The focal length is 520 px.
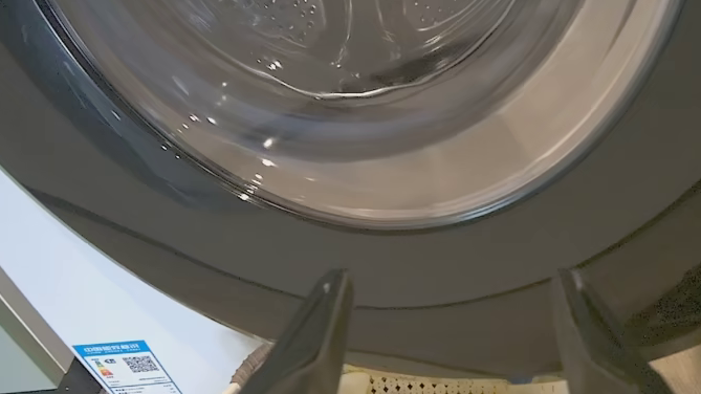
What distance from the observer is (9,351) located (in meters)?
0.528

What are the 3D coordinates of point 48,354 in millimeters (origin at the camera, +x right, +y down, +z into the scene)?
(-280, 149, 536)

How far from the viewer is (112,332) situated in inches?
19.80

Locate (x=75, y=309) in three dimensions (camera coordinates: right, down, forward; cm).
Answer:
(-22.9, 9.6, 48.2)

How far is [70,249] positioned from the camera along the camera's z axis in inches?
17.23

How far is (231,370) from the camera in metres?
0.542

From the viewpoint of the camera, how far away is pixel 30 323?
501 mm

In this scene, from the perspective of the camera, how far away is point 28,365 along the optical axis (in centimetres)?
54.3

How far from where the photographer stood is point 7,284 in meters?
0.466

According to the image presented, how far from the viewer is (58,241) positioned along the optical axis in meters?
0.432

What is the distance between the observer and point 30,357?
0.535 m
